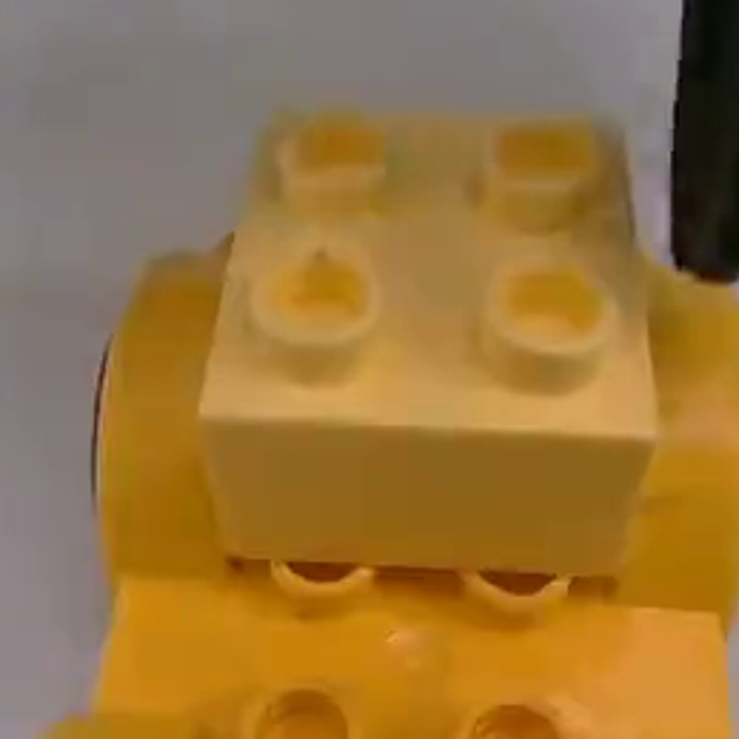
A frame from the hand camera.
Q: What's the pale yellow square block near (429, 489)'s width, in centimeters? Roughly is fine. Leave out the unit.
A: 3
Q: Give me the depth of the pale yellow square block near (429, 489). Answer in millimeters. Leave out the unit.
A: 82
